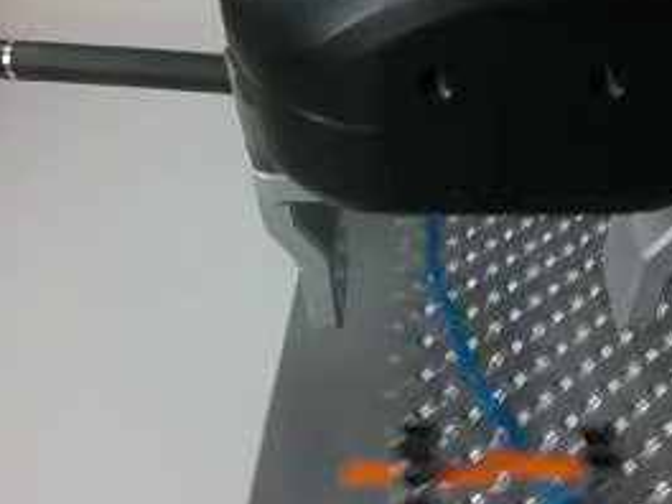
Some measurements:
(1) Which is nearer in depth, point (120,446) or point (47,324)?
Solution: point (120,446)
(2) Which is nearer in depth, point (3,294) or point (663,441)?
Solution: point (663,441)
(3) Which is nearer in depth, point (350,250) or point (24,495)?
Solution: point (24,495)
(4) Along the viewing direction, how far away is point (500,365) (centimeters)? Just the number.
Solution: 33.2
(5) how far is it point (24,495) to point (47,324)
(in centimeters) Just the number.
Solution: 10.4
